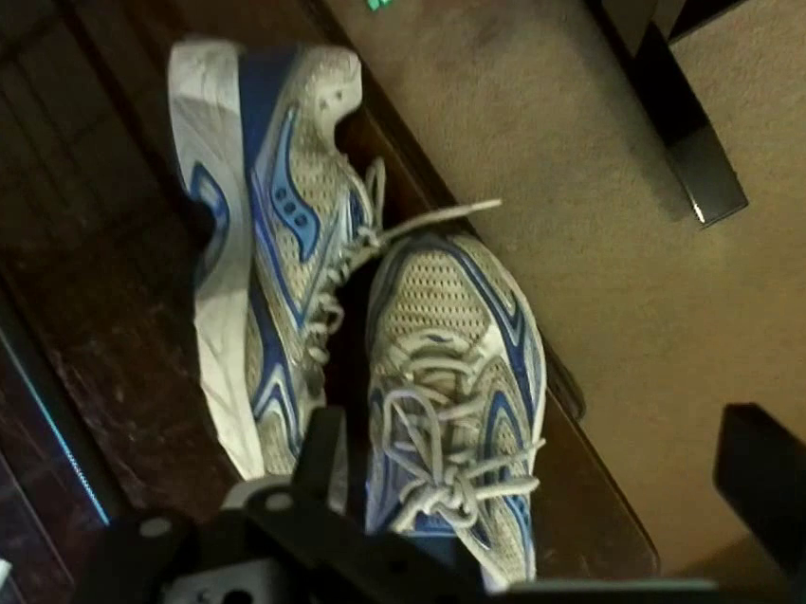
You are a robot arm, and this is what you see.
How wide does the hand have to open to take the upright sneaker located at (457, 360)?
[A] 55 millimeters
[B] 103 millimeters
B
How far from the camera would you say the tilted sneaker located at (267, 256) is?
[A] 390 millimeters
[B] 792 millimeters
A
What's the real length of the upright sneaker located at (457, 360), longest dimension?
[A] 172 millimeters
[B] 73 millimeters
[C] 112 millimeters
A
What's the range from the camera to the upright sneaker located at (457, 360)?
[A] 391 millimeters
[B] 221 millimeters
[C] 690 millimeters
[D] 125 millimeters
A
